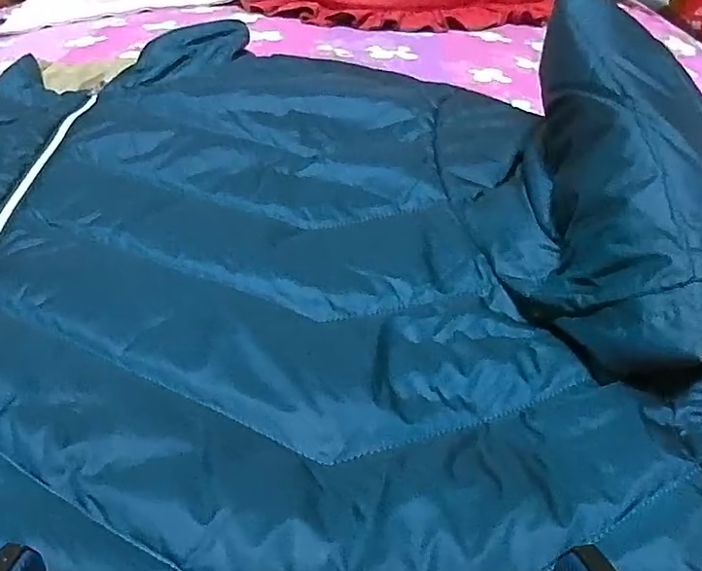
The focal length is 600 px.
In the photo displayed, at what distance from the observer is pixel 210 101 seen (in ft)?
1.058

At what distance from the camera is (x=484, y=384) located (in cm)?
18.5

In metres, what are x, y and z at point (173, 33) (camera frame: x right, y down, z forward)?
(-0.115, -0.176, 0.372)

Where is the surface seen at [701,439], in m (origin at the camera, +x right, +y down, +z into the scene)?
(0.112, 0.043, 0.162)

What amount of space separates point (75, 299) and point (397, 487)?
134mm

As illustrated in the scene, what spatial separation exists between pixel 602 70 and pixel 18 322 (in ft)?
0.816

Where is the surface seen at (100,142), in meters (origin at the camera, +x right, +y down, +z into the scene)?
(-0.132, -0.081, 0.299)

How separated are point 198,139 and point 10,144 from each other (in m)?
0.119

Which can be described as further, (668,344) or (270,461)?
(668,344)

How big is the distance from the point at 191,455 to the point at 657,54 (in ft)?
0.864

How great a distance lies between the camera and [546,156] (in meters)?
0.260

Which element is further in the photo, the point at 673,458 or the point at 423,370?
the point at 423,370

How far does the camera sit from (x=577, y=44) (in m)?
0.239

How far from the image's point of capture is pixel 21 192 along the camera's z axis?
0.270m

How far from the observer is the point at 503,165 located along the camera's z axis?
29.1 centimetres

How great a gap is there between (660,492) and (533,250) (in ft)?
0.367

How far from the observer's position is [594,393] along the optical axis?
18.4 centimetres

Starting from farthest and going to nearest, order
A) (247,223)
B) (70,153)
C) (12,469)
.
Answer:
(70,153)
(247,223)
(12,469)

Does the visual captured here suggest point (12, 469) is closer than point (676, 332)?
Yes

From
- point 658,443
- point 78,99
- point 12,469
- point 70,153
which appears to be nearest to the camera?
point 12,469

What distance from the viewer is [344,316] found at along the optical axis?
0.666 ft

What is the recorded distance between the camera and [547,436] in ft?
0.549

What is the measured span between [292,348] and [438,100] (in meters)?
0.217
